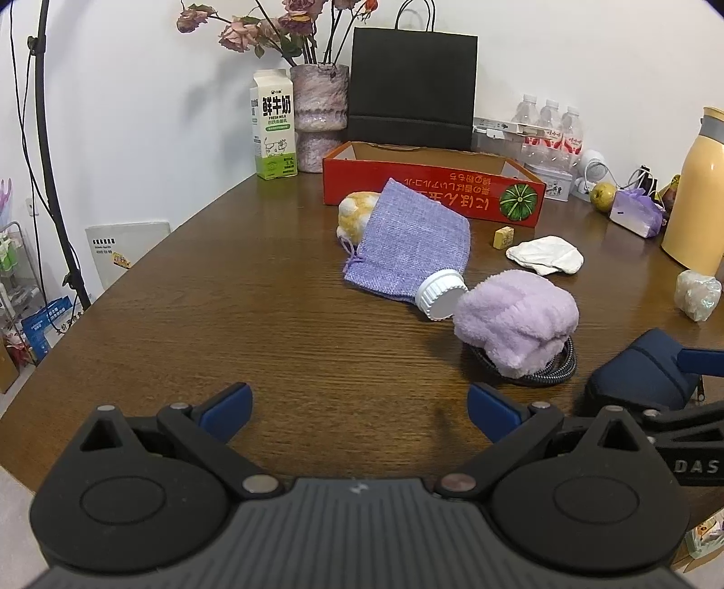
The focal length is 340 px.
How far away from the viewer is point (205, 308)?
266 millimetres

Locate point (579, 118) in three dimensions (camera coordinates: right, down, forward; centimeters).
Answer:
(55.2, -46.3, 62.0)

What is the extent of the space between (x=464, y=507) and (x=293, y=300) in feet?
0.795

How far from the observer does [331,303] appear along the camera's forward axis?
276 mm

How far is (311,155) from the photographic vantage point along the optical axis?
2.169ft

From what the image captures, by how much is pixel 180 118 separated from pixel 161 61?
19.3 centimetres

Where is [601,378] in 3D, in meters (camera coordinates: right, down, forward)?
(0.149, 0.047, 0.167)

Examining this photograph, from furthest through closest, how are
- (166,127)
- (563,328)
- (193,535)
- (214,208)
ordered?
(166,127)
(214,208)
(563,328)
(193,535)

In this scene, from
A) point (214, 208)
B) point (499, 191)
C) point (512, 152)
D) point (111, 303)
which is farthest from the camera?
point (512, 152)

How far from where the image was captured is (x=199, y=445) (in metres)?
0.071

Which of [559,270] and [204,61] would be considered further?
[204,61]

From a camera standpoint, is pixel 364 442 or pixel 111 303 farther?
pixel 111 303

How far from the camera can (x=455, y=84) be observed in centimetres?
54.5

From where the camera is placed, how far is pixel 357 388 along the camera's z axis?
201 millimetres

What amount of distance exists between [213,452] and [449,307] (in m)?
0.204

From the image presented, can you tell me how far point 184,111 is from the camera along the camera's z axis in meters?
0.705

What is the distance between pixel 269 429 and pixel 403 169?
380 millimetres

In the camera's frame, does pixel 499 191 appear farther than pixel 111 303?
Yes

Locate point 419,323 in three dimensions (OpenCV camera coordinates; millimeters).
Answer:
(45, 16, 255)

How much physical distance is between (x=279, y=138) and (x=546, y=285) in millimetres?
590

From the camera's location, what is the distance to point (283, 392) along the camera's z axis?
0.197 metres

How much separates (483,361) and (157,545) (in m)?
0.203

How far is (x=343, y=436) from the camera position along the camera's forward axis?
171 mm
